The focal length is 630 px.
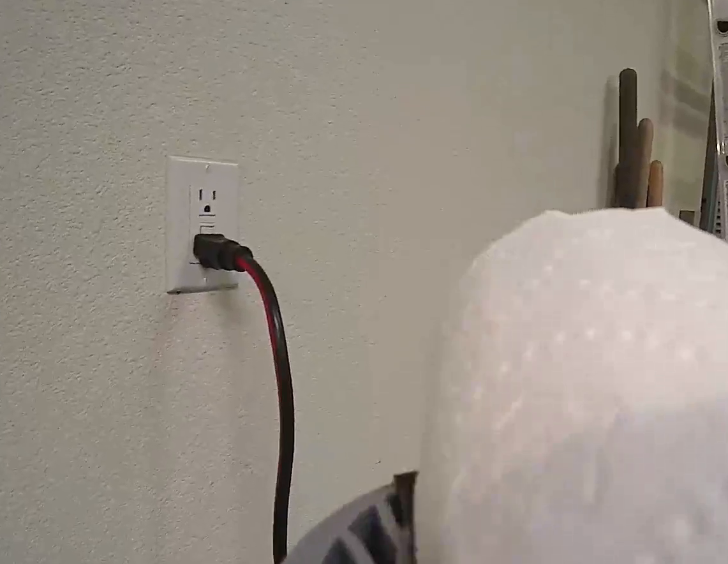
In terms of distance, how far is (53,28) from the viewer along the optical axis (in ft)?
1.49

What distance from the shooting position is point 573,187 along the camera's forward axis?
3.538 ft

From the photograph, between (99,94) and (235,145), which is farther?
(235,145)

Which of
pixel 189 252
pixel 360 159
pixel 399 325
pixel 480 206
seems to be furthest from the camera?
pixel 480 206

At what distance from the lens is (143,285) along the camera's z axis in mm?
531

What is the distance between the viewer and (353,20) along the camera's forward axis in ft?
2.17

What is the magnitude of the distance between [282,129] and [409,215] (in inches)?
8.14

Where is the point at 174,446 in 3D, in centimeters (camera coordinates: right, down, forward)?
(-17.0, 14.4, 56.4)

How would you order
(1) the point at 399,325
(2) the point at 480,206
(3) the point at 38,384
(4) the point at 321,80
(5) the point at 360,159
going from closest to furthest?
(3) the point at 38,384
(4) the point at 321,80
(5) the point at 360,159
(1) the point at 399,325
(2) the point at 480,206

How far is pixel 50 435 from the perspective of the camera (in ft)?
1.59

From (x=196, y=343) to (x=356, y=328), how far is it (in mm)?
200

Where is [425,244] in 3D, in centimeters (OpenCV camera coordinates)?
(7.4, -5.0, 78.9)

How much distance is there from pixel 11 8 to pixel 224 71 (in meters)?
0.18

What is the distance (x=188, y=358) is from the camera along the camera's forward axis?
1.856 feet

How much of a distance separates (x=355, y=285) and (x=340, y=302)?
0.094 feet

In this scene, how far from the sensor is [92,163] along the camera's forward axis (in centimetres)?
49.0

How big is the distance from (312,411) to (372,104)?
0.34m

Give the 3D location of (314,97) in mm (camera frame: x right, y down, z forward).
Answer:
(-52, -185, 637)

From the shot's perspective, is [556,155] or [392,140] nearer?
[392,140]

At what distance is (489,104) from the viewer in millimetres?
856

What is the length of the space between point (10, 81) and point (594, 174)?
0.98 metres

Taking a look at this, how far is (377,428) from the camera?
0.76 meters
